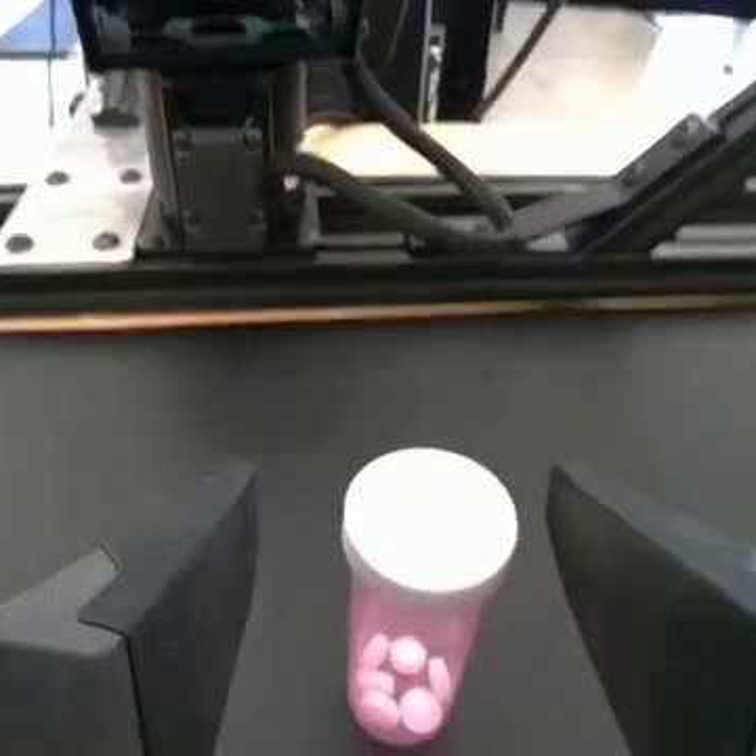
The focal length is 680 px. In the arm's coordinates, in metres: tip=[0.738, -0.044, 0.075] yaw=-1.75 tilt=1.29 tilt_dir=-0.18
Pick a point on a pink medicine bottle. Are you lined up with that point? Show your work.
Pink medicine bottle: at (429, 511)
Spot straight below the gripper: (398, 503)
Error right in the picture: about 0.004 m
Error up in the picture: about -0.004 m
Picture right, in the arm's axes = (cos(yaw), sin(yaw)) = (cos(-1.75), sin(-1.75)) = (-0.178, -0.984)
Picture up, in the arm's axes = (-sin(yaw), cos(yaw)) = (0.984, -0.178)
Move = error right * picture right + error up * picture up = 0.004 * (-0.178, -0.984) + (-0.004) * (0.984, -0.178) = (-0.005, -0.003) m
Goal = tip + move = (0.738, -0.044) + (-0.005, -0.003) = (0.733, -0.047) m
Length of the move = sqrt((-0.005)^2 + (-0.003)^2) = 0.006 m
Lined up (within 0.02 m)? 0.006 < 0.02, so yes
